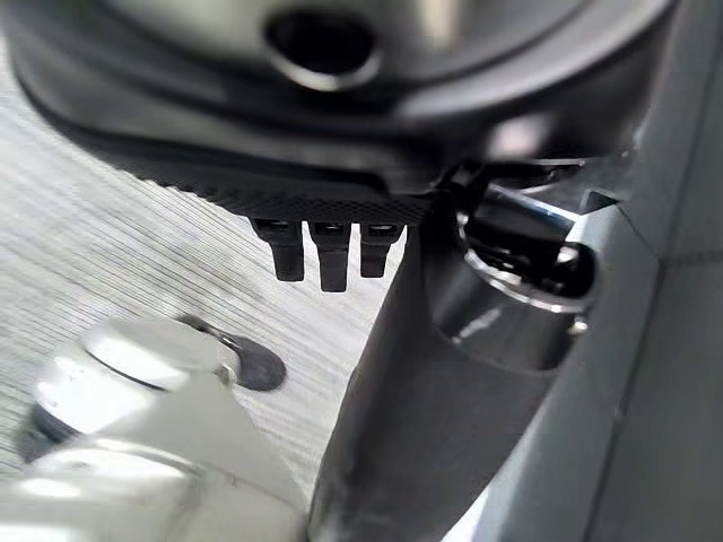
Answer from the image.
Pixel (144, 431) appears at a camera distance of one hundred sixty-four millimetres.
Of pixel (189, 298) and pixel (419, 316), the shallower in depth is pixel (419, 316).
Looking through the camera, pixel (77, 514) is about one hundred eleven millimetres away.
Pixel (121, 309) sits four hundred eighty-four millimetres from the camera.
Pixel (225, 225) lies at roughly five hundred forty-five millimetres from the camera.
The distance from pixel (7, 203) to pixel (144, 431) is four hundred eighty-six millimetres.
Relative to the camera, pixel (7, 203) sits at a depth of four hundred thirty-three millimetres.
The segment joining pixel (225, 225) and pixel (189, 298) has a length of one hundred twenty-six millimetres.
